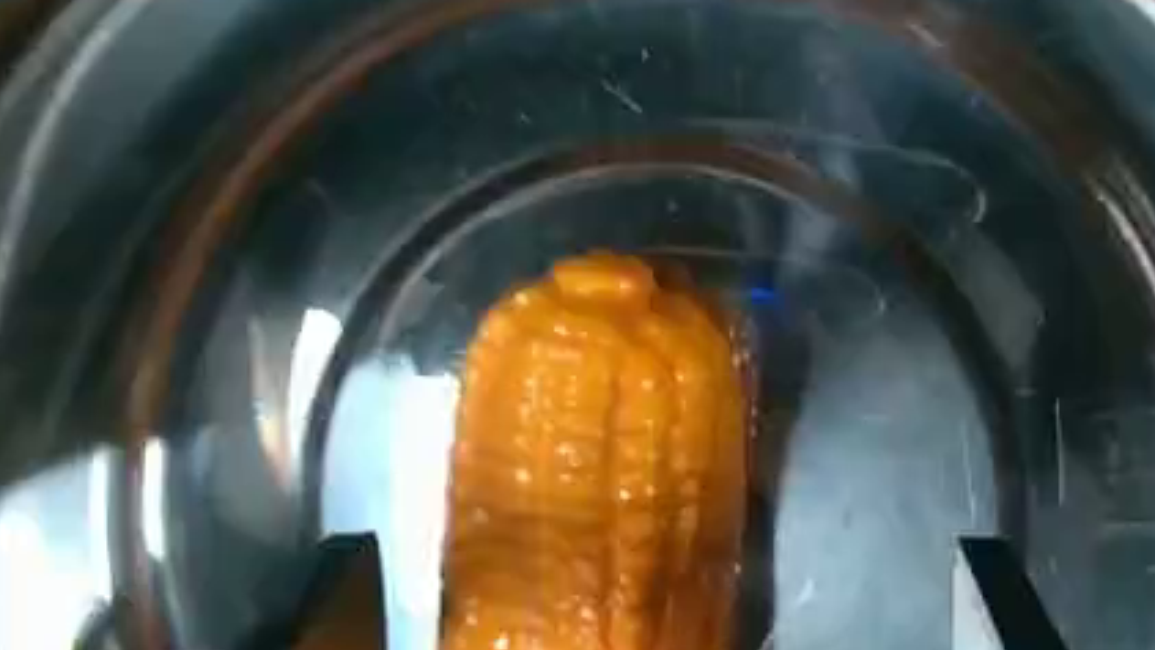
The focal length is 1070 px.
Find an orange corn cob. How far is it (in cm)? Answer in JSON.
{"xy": [599, 473], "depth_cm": 15.2}
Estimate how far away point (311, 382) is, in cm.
20.2
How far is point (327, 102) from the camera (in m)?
0.190
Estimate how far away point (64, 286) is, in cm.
17.8
